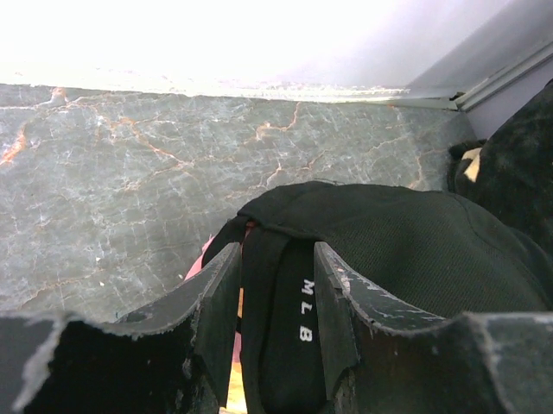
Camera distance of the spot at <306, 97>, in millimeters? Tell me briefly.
In camera coordinates, the spot at <306, 97> has a depth of 507 millimeters.
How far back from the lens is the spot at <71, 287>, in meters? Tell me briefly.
Seen from the camera, the spot at <71, 287> lies at a depth of 0.303 meters.
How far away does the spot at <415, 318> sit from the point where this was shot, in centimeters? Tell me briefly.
The z-distance from the camera to the spot at <415, 318> is 6.8 centimeters.
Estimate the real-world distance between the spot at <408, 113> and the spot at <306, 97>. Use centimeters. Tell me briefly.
Going straight from the spot at <408, 113> to the spot at <306, 97> covers 22.5 centimeters.
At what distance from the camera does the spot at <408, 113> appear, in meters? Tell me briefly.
In this image, the depth of the spot at <408, 113> is roughly 0.617 meters.
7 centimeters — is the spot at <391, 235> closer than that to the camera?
No
